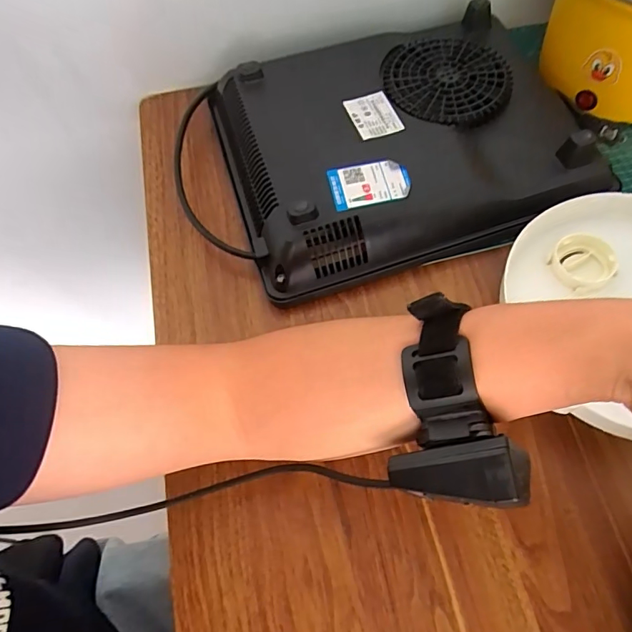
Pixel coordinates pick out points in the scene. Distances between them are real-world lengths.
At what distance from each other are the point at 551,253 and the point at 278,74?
337 mm

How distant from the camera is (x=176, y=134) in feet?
1.72

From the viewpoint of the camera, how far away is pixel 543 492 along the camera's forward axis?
317 mm

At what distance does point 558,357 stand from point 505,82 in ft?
1.13

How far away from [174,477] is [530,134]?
431 millimetres

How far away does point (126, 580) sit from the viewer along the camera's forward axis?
1.307ft

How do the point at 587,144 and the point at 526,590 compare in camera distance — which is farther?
the point at 587,144

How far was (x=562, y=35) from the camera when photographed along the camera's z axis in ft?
1.49

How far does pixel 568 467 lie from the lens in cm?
32.0

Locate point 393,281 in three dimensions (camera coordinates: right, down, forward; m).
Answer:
(0.071, -0.030, 0.410)

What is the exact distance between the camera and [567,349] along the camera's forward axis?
0.641 ft

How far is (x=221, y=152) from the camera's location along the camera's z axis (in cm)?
49.1

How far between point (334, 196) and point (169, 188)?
19.3 centimetres

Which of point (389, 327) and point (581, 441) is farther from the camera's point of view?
point (581, 441)

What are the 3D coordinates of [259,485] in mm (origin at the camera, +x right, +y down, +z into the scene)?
(-39, 124, 346)

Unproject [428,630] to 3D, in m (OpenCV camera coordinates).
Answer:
(0.073, 0.203, 0.287)

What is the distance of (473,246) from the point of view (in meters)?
0.41

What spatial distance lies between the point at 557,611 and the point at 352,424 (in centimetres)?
19.5

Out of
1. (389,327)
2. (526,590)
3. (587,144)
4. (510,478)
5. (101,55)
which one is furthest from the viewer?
(101,55)

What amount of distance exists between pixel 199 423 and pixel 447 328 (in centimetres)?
14.5

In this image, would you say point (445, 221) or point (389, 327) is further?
point (445, 221)

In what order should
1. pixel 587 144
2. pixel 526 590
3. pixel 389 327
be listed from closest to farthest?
pixel 389 327
pixel 526 590
pixel 587 144

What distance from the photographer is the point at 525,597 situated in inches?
11.33
